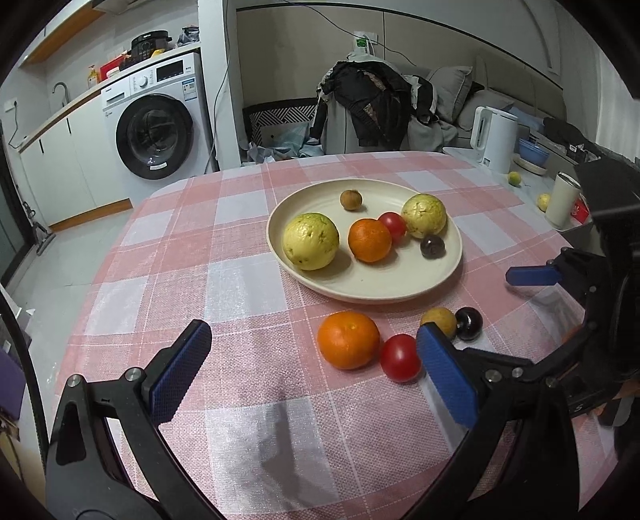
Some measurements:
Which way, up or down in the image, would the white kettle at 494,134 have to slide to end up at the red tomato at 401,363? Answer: down
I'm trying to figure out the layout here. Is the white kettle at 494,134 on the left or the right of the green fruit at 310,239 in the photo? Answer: right
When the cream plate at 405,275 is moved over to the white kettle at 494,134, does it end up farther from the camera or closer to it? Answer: farther
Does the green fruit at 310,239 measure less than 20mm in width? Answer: no
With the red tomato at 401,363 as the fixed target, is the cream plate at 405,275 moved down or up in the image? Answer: down
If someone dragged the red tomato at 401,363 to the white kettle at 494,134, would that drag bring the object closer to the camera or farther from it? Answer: farther
